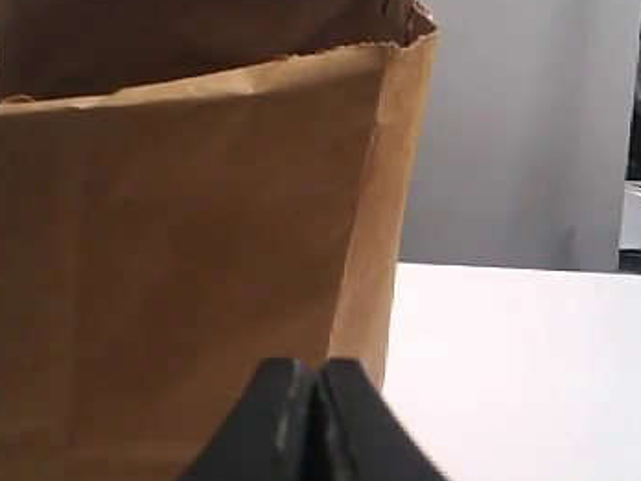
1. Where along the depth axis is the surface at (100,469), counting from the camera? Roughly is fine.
Depth: 11 in.
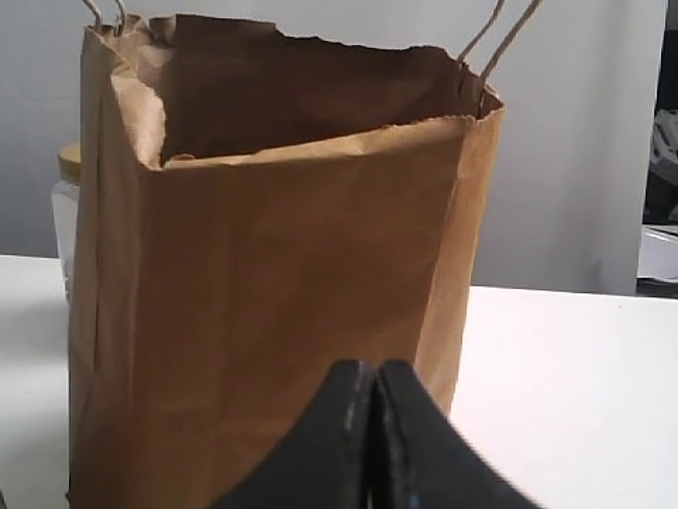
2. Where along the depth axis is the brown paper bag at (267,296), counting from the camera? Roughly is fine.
Depth: 10 in.
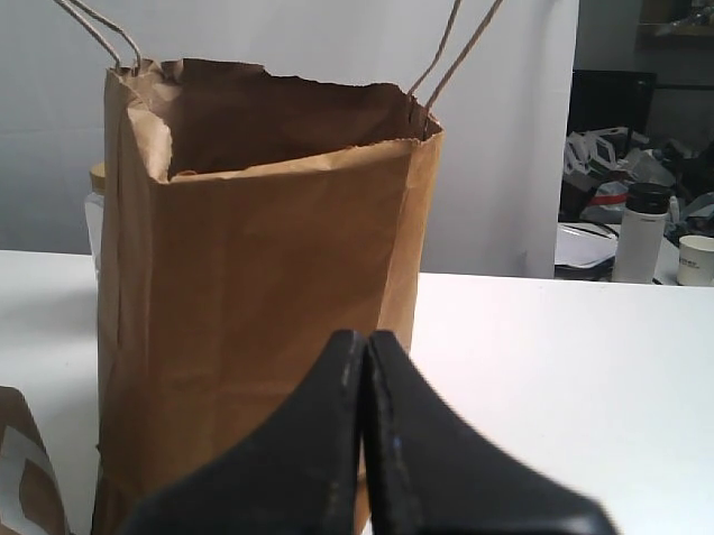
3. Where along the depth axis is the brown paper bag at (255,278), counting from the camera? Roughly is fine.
Depth: 10 in.
